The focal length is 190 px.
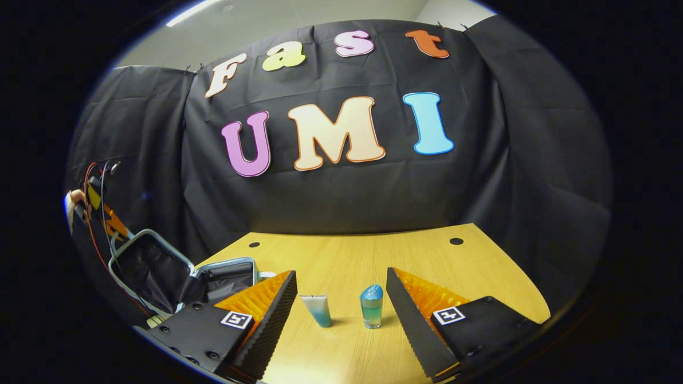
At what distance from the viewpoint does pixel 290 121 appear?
746 millimetres

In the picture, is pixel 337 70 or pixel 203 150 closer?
pixel 337 70

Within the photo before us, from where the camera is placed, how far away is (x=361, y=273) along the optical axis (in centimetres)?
51.0

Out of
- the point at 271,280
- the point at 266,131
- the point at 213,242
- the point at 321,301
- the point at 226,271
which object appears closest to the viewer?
the point at 271,280

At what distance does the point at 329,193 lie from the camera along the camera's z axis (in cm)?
77.9

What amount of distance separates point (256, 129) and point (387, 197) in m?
0.687

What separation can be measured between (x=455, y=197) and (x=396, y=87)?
1.925ft

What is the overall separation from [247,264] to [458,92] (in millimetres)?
1151

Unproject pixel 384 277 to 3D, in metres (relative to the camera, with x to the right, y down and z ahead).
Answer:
(0.124, 0.278, 0.471)

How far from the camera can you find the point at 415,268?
18.91 inches

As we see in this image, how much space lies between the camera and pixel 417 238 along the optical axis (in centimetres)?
66.0

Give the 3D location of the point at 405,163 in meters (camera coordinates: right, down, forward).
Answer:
(0.255, -0.129, 0.692)

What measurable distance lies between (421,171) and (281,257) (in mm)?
676

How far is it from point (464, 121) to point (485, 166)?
0.238 m

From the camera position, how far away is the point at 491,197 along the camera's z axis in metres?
0.625

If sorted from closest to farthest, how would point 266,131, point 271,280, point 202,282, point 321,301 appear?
point 271,280, point 321,301, point 202,282, point 266,131

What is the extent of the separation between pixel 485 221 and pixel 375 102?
2.549 ft

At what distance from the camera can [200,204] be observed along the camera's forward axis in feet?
3.027

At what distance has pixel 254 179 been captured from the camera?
829 mm

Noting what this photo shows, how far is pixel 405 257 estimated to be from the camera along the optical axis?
1.820 ft

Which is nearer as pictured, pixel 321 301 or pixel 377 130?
pixel 321 301

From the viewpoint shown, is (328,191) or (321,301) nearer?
(321,301)

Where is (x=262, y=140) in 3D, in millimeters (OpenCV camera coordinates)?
(-359, -269, 762)
